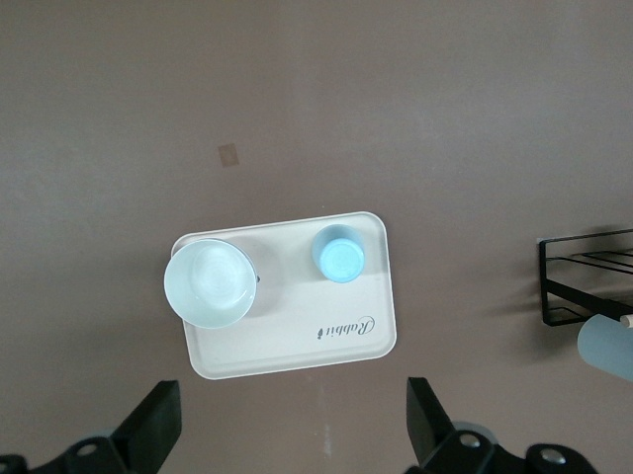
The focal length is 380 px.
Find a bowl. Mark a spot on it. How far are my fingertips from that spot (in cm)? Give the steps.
Where the fingertips would meet: at (295, 386), depth ≈ 16.4 cm
Bowl: at (210, 285), depth ≈ 54.1 cm
Ahead = object depth - fingertip depth = 54.1 - 16.4 = 37.7 cm
Right of the fingertips ≈ -14.4 cm
Down from the fingertips ≈ 0.1 cm
Total distance = sqrt(ahead^2 + right^2 + down^2) = sqrt(37.7^2 + (-14.4)^2 + 0.1^2) = 40.4 cm
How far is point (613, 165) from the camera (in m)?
0.552
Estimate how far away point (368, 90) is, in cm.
52.8
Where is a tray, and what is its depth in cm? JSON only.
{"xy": [296, 341], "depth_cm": 57.4}
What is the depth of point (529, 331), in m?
0.584
